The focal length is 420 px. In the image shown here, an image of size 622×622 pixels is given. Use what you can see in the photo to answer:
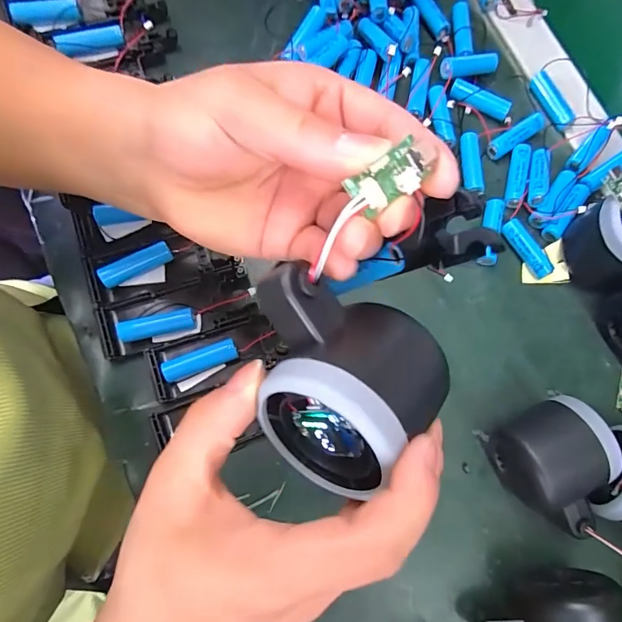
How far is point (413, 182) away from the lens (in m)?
0.140

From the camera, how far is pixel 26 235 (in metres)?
0.672

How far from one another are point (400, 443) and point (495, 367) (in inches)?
7.74

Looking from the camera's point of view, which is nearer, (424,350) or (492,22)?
(424,350)

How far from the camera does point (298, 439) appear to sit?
0.512ft

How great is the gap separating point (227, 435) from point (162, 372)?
153 mm

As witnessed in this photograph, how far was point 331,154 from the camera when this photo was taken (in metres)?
0.139

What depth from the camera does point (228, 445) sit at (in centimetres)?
14.5

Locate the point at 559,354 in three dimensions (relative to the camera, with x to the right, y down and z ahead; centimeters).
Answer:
(18.2, 3.3, 29.3)

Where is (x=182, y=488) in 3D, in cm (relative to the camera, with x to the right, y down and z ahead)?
(-4.3, 6.0, 13.9)

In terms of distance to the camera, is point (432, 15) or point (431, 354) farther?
point (432, 15)

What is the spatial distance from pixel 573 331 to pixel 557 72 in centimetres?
21.9

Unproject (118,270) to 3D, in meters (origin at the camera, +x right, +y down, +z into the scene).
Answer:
(-0.131, -0.025, 0.302)

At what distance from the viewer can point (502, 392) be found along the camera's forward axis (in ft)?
0.936

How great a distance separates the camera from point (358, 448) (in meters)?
0.138

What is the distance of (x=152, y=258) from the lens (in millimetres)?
307

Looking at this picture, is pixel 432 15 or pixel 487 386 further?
pixel 432 15

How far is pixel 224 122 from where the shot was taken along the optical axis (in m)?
0.147

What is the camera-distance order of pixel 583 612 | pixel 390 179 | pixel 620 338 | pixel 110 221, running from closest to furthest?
pixel 390 179 → pixel 583 612 → pixel 620 338 → pixel 110 221

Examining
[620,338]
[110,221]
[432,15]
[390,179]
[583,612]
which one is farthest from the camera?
[432,15]

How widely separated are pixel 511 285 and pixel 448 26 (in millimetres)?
226

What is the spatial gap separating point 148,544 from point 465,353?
0.747 ft

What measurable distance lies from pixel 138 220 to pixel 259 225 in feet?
0.578
